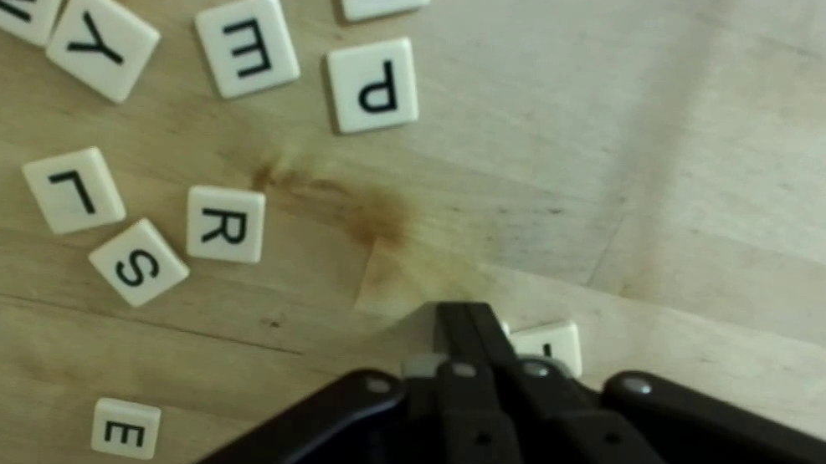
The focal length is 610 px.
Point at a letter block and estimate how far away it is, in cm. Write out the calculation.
Location: (138, 263)
Edge pixels: (116, 237), (162, 292)
Apparent size = sqrt((162 - 116)^2 + (292 - 237)^2) = 72 px
Real size ≈ 1.8 cm
Depth = focal length * real size / apparent size = 610 * 1.8 / 72 = 15.2 cm
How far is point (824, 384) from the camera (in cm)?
18.8
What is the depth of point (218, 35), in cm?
13.4
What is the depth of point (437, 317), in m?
0.168
